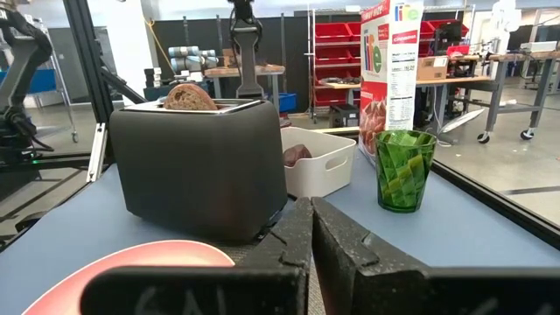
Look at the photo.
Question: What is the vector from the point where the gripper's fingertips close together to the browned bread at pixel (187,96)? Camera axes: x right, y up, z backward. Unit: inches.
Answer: (-5.1, 3.8, -9.7)

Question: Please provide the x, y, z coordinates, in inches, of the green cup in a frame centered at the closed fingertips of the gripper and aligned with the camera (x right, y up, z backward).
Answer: (6.4, 1.3, -11.0)

